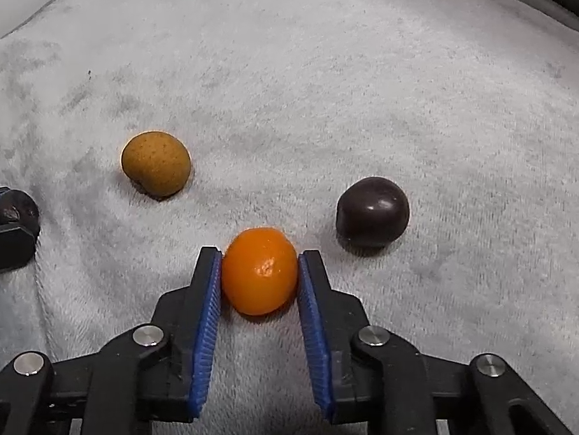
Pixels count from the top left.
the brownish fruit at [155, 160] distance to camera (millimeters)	144
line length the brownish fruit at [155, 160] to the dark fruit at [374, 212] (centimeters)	8.1
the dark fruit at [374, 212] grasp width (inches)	0.9
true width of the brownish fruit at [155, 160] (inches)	1.1
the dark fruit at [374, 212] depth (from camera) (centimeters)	11.6
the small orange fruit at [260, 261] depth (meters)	0.112
